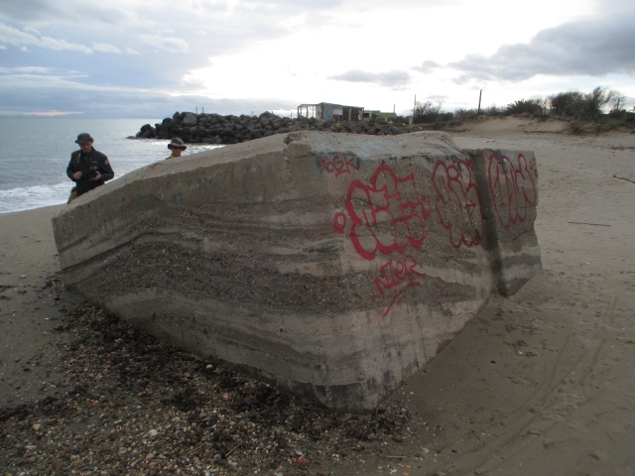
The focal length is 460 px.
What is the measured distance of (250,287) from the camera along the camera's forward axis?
2.99 metres

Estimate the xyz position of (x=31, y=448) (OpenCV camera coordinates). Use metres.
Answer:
(-1.56, 1.15, 2.49)

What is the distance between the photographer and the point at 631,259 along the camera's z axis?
17.1 ft

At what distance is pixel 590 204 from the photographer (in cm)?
877

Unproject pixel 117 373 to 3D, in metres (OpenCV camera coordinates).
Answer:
(-1.39, 0.94, 3.18)

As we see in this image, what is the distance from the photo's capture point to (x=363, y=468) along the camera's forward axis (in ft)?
7.73

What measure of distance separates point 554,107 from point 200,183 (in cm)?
2876

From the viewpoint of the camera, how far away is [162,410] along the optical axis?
2785 mm

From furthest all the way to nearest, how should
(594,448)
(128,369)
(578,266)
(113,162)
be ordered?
(113,162) → (578,266) → (128,369) → (594,448)

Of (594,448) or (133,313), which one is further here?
(133,313)

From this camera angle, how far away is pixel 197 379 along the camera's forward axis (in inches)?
121

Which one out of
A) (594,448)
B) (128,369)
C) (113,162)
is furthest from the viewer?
(113,162)

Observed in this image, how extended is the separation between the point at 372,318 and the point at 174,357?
1.52 meters

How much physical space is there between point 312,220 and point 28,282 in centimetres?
342

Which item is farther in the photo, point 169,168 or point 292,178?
point 169,168

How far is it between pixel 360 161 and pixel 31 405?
8.40 feet

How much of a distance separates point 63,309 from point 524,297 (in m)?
4.12

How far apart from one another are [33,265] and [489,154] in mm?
4920

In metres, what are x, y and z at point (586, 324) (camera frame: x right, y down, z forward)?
(2.21, 0.71, 3.76)

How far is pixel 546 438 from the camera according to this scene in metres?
2.56

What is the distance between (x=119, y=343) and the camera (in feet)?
11.6

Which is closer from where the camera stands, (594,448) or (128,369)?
(594,448)

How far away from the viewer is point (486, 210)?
405cm
